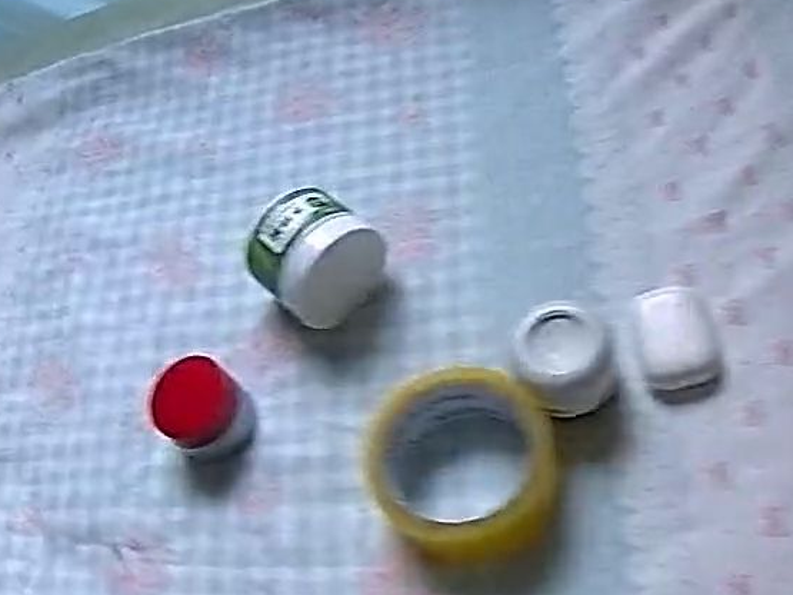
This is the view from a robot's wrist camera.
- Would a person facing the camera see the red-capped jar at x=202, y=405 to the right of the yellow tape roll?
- Yes
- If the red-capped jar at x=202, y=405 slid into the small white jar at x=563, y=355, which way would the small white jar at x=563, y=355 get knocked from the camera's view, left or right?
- Right
